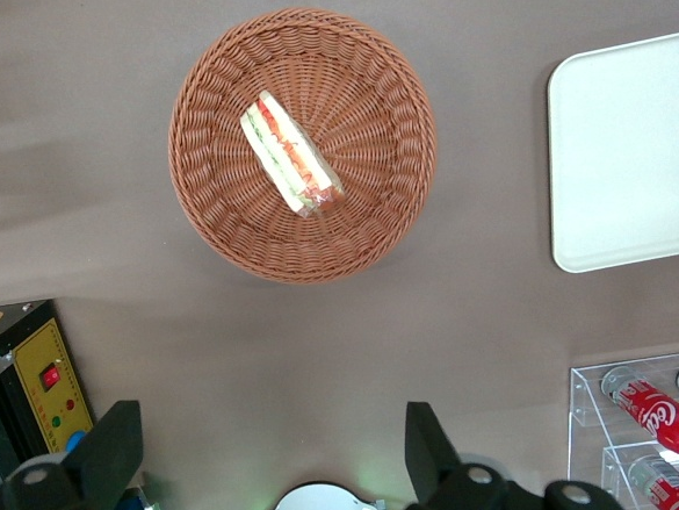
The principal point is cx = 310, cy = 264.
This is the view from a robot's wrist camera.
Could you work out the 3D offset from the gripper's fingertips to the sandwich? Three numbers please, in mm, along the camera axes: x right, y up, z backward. [-8, 158, -284]
